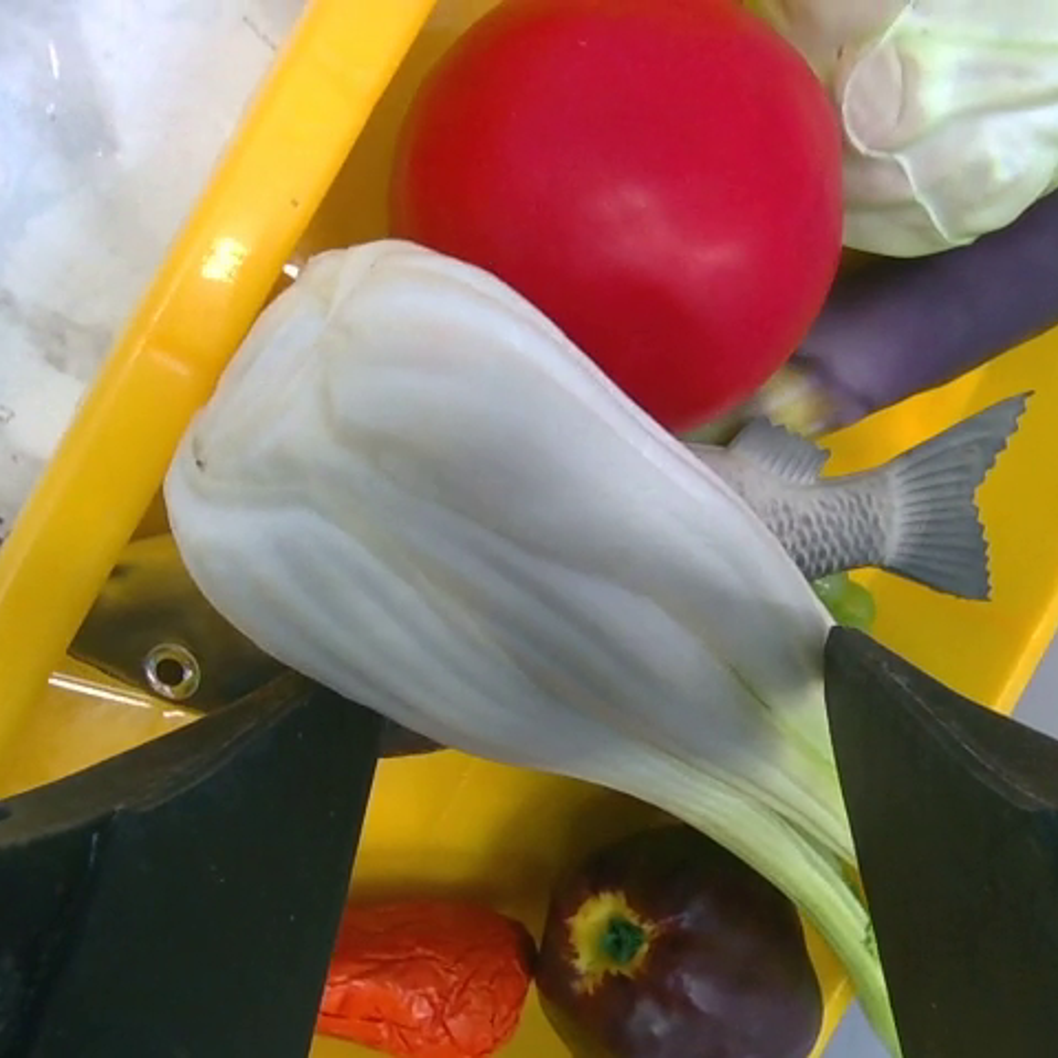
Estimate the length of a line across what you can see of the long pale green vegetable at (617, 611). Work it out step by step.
Physical span: about 5.1 cm
Edges: (522, 764), (706, 469)
Span in the image = sqrt((706 - 522)^2 + (764 - 469)^2) = 348 px
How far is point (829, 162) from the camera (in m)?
0.150
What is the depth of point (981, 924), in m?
0.080
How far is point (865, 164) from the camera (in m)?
0.163
